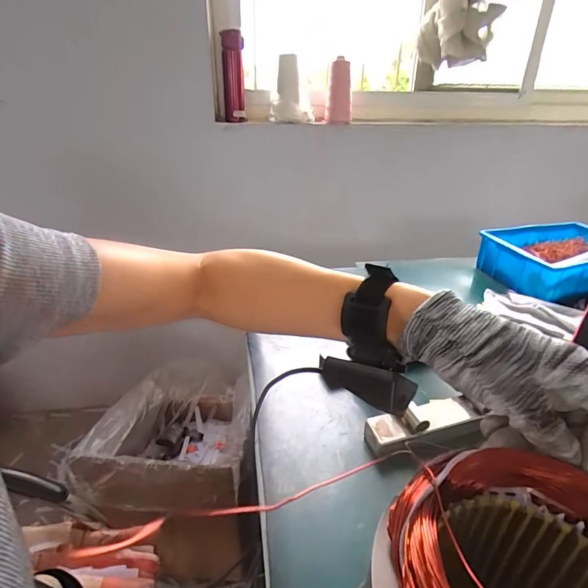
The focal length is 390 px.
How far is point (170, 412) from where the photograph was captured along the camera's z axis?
1.131 m

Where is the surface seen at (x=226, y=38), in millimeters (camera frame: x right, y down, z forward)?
(-161, -613, 944)

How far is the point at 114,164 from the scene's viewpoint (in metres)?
1.725

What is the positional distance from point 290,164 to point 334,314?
1124mm

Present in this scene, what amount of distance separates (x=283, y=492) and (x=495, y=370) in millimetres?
272

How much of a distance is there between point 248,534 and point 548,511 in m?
0.951

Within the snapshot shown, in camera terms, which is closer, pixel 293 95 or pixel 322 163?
pixel 293 95

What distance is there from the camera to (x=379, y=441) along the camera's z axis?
43.0 centimetres

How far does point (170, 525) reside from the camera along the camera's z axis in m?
1.013

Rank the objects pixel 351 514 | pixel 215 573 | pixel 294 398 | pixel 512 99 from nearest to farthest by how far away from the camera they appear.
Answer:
1. pixel 351 514
2. pixel 294 398
3. pixel 215 573
4. pixel 512 99

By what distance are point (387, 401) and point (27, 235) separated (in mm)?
264

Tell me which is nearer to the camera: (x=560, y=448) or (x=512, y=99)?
(x=560, y=448)

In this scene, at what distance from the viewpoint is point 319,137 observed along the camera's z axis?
1.142 m

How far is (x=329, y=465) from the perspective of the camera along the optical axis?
17.02 inches

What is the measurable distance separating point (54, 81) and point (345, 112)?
4.094 feet

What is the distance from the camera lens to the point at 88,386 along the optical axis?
1.380 meters

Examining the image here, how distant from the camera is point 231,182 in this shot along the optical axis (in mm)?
1584

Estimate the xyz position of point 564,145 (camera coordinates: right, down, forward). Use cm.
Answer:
(88.0, -48.3, 128.0)

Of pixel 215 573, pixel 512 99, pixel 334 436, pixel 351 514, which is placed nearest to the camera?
pixel 351 514

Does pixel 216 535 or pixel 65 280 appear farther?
pixel 216 535

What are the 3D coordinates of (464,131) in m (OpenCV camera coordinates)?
(0.527, -0.501, 1.215)

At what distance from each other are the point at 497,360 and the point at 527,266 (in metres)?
0.617

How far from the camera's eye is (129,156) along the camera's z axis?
1.683 metres
